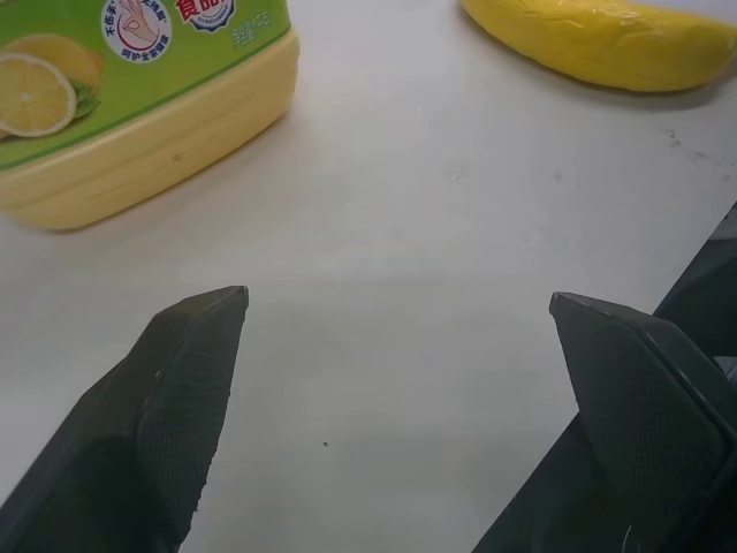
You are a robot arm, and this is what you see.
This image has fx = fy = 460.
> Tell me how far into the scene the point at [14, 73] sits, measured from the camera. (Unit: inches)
5.3 inches
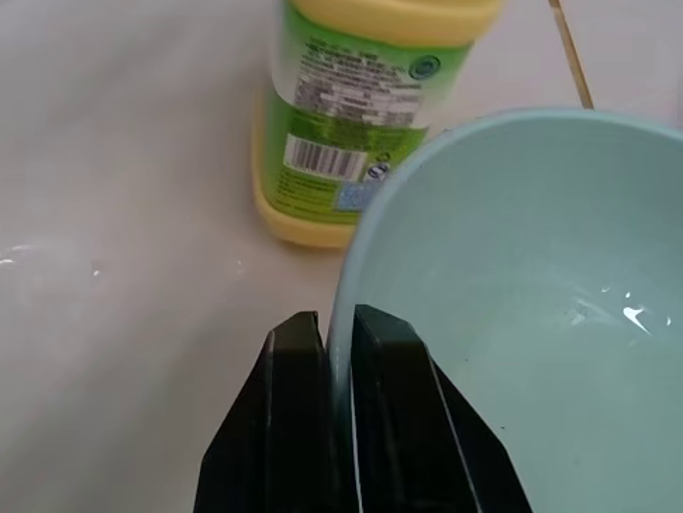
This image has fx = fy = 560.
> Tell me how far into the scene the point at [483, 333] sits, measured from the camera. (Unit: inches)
5.6 inches
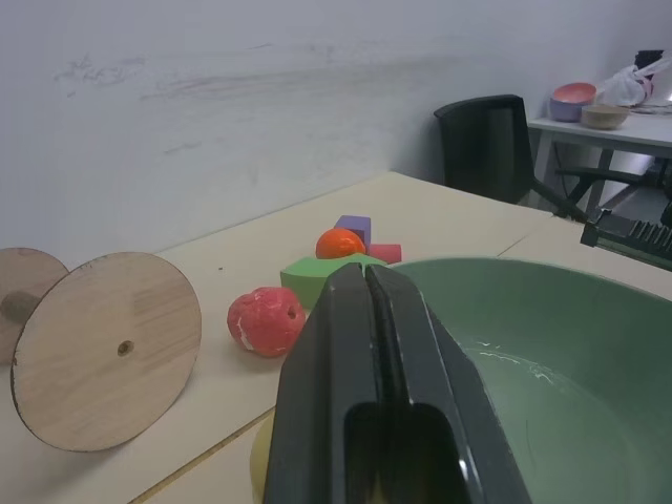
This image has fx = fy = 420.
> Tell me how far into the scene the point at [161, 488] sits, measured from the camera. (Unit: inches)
11.1 inches
